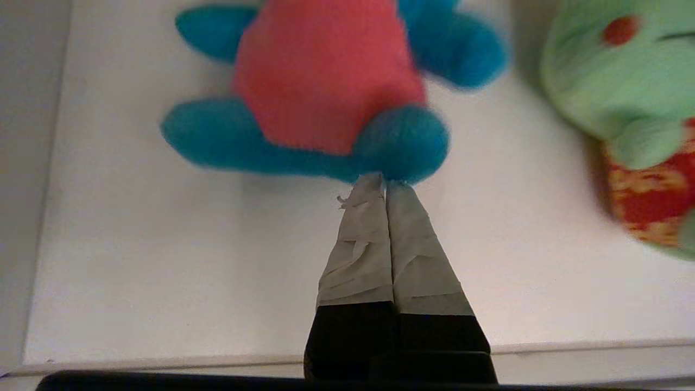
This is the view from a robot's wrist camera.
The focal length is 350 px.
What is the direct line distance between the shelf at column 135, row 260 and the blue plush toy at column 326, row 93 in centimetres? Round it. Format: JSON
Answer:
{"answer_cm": 12}
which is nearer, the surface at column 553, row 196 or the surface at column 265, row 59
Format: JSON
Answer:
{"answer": "surface at column 265, row 59"}
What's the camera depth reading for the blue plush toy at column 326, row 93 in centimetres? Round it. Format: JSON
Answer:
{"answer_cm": 16}
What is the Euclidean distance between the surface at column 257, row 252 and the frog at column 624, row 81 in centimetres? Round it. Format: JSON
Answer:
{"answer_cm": 20}
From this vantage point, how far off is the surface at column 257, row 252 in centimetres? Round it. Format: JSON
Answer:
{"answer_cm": 18}
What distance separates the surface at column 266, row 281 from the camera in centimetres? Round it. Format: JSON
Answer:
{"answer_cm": 18}
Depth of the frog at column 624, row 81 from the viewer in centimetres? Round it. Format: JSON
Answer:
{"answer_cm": 17}
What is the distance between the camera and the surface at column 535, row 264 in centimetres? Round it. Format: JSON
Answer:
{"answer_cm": 21}
